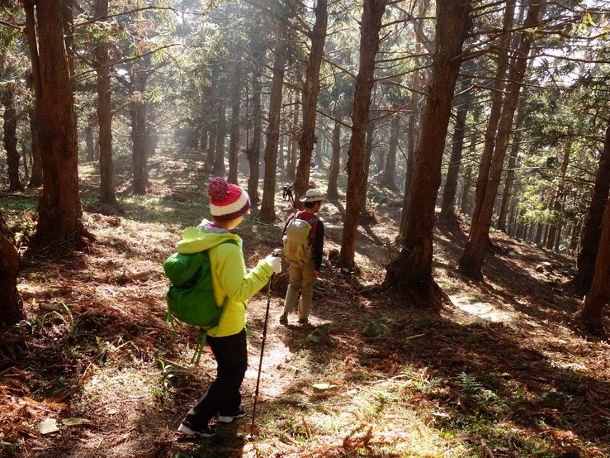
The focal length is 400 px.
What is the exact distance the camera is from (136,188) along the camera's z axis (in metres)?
23.2

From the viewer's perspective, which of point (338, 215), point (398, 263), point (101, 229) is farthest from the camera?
point (338, 215)

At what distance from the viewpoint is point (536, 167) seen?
648 inches

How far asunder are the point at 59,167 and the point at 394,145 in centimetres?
3083

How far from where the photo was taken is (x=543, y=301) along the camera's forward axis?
13313 mm

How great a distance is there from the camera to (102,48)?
14.9 m

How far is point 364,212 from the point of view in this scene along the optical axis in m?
22.3

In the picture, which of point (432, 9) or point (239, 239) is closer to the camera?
point (239, 239)

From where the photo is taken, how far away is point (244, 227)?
1582 cm

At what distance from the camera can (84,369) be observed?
4.05 m

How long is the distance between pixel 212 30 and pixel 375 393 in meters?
19.2

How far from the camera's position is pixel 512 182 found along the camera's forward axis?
27958mm

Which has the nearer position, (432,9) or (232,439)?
(232,439)

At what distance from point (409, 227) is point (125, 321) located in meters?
5.83

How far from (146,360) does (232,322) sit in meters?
1.85

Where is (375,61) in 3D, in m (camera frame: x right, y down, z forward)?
(1.68, -4.01, 9.71)

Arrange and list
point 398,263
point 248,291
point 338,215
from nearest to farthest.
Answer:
1. point 248,291
2. point 398,263
3. point 338,215

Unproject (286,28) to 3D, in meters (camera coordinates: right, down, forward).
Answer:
(-0.79, -8.31, 16.75)

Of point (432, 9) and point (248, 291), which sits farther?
point (432, 9)

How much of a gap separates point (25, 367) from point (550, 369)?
5828mm

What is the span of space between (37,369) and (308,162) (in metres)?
9.73

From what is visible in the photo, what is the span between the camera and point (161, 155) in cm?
3901

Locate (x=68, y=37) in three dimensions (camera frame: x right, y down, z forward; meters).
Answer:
(-5.80, -4.69, 9.80)
